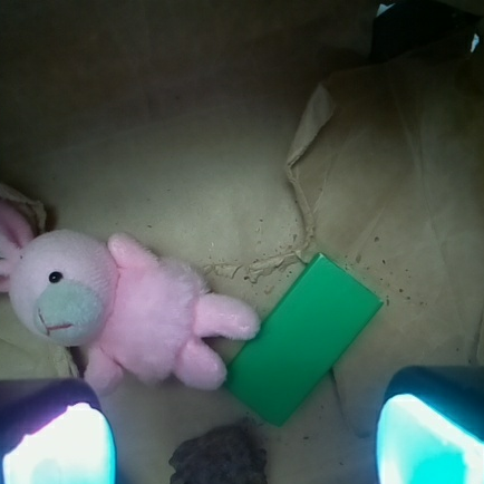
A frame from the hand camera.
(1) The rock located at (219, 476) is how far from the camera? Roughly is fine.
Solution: approx. 5 inches
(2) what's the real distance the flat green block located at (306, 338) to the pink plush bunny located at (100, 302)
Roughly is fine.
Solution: approx. 3 inches
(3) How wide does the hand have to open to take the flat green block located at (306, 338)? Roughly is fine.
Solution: approx. 1 inch
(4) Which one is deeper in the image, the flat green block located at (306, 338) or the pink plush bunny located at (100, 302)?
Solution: the flat green block
